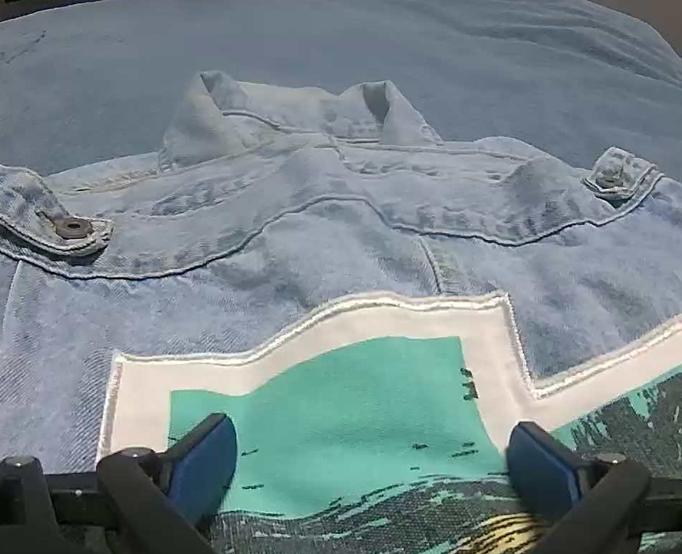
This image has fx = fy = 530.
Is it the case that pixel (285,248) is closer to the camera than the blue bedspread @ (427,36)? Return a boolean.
True
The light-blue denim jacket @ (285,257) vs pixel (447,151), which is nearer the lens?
The light-blue denim jacket @ (285,257).
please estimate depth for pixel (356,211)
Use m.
0.245 m.
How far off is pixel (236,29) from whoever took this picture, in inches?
22.9 in.
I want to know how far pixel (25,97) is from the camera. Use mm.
411 mm.
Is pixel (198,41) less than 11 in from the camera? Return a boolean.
False
